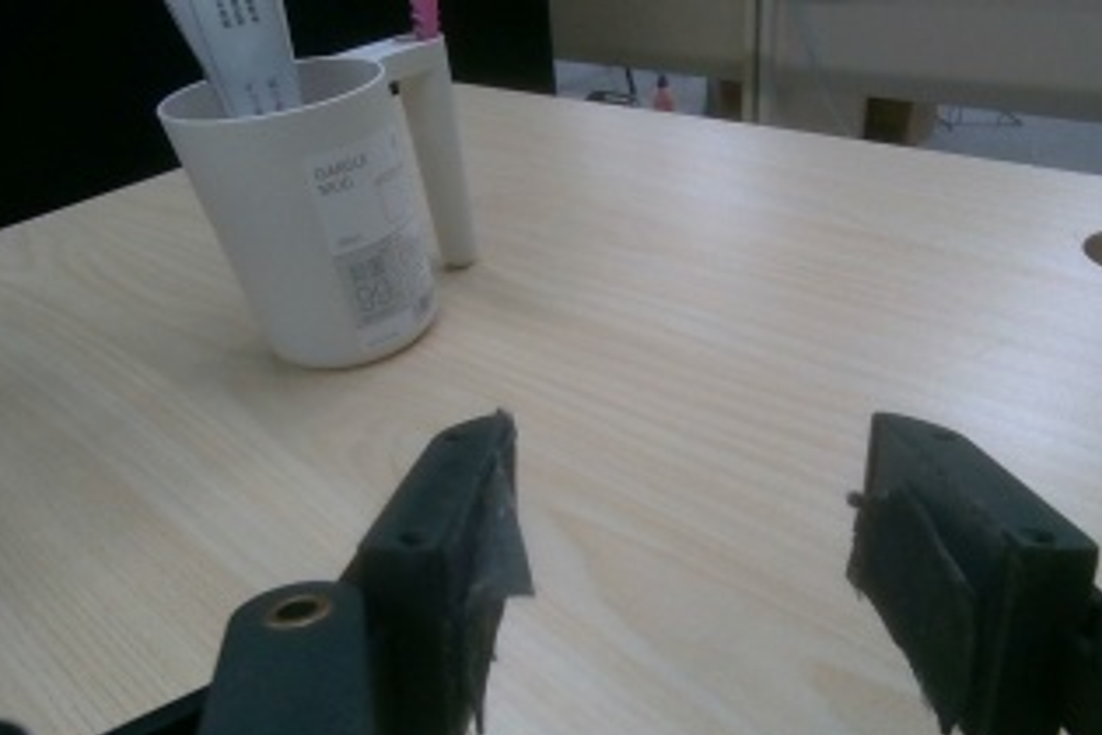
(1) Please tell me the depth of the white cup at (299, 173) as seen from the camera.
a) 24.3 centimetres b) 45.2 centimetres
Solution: a
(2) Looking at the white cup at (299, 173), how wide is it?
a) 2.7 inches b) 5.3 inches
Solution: a
